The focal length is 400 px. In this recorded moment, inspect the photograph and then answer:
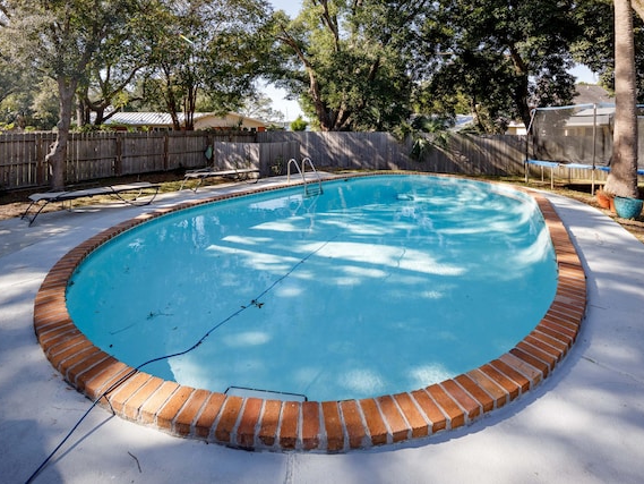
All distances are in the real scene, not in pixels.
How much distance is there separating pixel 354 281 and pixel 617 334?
2682mm

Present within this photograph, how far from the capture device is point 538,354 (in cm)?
265

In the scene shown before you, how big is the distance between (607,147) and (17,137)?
1444cm

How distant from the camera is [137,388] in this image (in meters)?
2.21

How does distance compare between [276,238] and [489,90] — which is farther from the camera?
[489,90]

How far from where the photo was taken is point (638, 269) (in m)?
4.43

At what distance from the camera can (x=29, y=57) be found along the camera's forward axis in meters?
8.17

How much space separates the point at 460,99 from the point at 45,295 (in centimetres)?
2559

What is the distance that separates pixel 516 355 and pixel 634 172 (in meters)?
7.54

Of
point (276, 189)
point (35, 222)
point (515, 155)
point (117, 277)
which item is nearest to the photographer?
point (117, 277)

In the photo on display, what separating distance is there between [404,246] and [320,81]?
1359 cm

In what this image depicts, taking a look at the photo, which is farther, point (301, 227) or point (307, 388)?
point (301, 227)

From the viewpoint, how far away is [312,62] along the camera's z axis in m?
18.0

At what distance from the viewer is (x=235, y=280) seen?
4.97 m

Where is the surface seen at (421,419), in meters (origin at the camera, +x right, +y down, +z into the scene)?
(0.49, 0.88, 2.01)

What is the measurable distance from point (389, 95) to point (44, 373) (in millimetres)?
17299

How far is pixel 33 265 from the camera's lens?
4.37 metres

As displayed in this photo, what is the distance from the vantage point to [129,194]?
968 centimetres

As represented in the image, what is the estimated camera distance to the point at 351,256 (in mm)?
5996

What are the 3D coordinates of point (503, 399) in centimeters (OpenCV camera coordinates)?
(98, 86, 223)

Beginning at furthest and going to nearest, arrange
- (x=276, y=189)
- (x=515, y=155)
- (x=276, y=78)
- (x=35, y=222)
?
(x=276, y=78) > (x=515, y=155) > (x=276, y=189) > (x=35, y=222)

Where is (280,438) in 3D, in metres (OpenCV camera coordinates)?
(-0.20, 0.92, 1.88)

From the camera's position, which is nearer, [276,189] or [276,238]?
[276,238]
